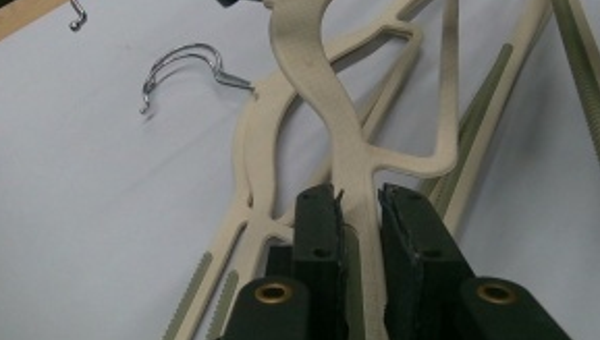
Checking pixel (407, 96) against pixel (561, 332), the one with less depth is pixel (561, 332).
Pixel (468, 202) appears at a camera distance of twenty-one centimetres.
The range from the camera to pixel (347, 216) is eleven centimetres.
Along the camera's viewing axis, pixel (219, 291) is twenty centimetres out.
